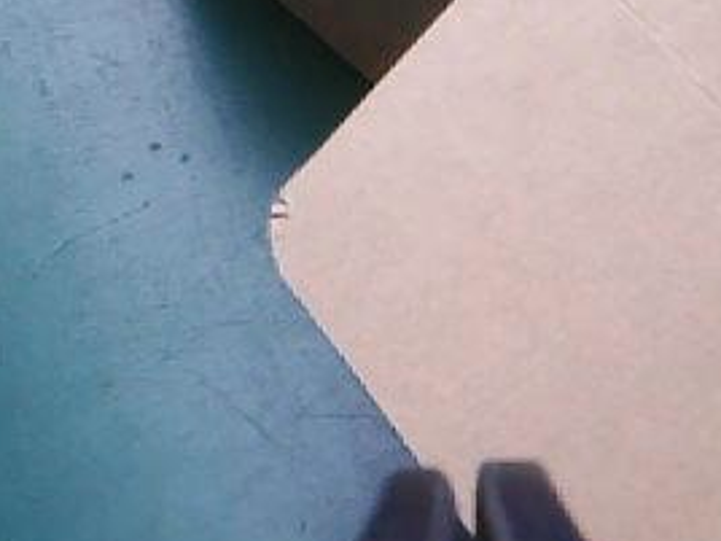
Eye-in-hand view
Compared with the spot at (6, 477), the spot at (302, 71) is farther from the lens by 9 cm.
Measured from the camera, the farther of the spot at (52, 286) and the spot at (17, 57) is the spot at (17, 57).
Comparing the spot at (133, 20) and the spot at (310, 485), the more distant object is the spot at (133, 20).
